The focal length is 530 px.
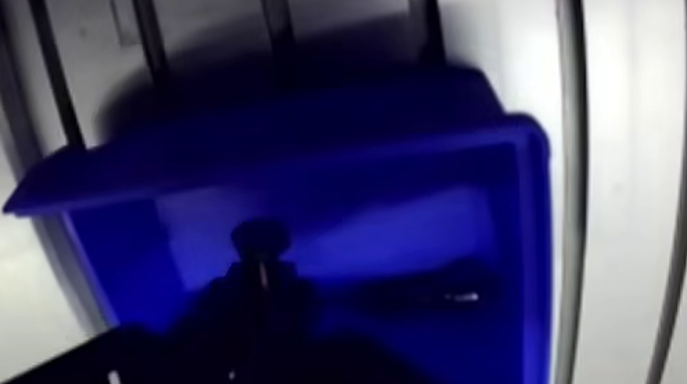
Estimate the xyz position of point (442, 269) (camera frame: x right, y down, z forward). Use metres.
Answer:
(0.039, 0.030, 0.205)

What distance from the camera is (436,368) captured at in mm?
177

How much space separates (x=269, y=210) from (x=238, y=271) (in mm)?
45

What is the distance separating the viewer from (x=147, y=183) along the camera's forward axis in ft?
0.410

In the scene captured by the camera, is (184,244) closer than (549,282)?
No

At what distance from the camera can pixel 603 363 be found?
8.56 inches

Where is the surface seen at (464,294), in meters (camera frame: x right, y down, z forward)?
(0.048, 0.041, 0.205)

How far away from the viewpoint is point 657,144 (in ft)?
0.569

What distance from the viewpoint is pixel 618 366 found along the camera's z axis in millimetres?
217

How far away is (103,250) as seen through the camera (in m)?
0.188

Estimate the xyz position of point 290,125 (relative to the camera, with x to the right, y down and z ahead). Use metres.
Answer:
(-0.014, -0.018, 0.143)

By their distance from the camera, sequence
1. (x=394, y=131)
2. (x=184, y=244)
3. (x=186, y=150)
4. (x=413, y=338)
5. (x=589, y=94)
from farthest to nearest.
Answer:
(x=184, y=244)
(x=413, y=338)
(x=589, y=94)
(x=186, y=150)
(x=394, y=131)

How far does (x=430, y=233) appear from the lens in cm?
20.0

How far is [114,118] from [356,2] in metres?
0.106

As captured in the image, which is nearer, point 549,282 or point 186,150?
point 549,282

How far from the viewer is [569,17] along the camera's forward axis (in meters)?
0.167

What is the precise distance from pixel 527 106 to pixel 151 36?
0.142 m

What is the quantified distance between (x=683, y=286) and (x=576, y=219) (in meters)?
0.064

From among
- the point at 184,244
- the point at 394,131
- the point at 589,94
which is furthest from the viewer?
the point at 184,244

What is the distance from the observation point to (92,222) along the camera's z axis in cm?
18.4

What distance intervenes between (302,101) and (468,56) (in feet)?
0.191

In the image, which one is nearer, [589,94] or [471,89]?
[471,89]

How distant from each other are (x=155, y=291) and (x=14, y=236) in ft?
0.268
